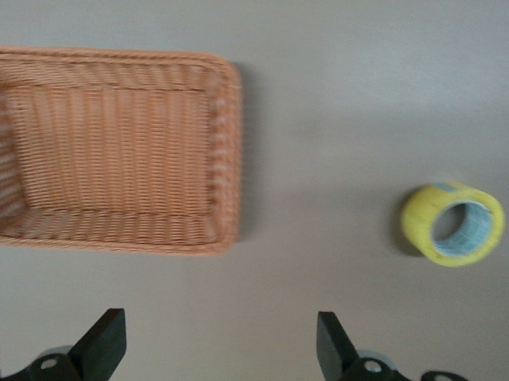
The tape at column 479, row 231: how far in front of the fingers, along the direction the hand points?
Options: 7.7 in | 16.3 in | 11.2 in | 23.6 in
11.2 in
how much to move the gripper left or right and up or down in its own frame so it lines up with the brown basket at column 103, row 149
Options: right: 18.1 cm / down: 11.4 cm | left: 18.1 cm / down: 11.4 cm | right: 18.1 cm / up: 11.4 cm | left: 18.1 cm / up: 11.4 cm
left: 18.1 cm / up: 11.4 cm
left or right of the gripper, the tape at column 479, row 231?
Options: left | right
right
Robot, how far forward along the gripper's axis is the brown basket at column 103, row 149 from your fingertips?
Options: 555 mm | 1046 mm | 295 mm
295 mm
